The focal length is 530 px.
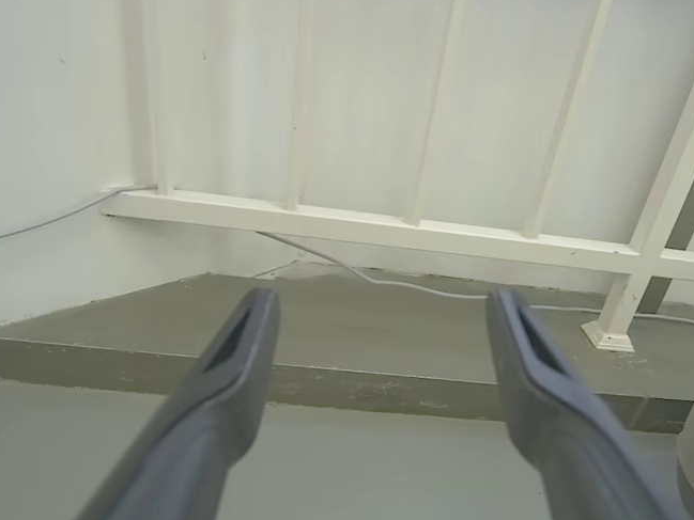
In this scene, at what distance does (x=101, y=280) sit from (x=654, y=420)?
2.965 ft

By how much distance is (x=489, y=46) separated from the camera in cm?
91.8

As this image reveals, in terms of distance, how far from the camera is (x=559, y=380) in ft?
0.266

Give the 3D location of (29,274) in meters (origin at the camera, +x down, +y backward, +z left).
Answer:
(0.021, -0.740, 0.447)

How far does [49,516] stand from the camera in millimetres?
578

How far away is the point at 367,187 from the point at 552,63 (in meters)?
0.402

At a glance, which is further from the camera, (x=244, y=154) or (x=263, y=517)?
(x=244, y=154)

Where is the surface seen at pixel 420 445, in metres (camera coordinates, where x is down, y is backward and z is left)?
(0.267, -0.740, -0.105)

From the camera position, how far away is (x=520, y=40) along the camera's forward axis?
3.000 ft

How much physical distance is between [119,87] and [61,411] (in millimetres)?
451

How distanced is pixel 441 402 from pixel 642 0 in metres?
0.765

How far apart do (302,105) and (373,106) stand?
0.878 feet

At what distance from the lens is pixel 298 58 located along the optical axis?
70.0cm

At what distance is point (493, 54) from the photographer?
92.5 cm

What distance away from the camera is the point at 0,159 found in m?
0.654

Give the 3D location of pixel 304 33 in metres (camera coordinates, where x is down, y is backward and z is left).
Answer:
(-0.294, -0.686, 0.056)

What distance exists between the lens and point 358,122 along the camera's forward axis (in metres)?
0.975

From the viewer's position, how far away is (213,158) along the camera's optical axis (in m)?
0.882

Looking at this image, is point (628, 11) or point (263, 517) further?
point (628, 11)

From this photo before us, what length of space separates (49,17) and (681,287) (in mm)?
1186
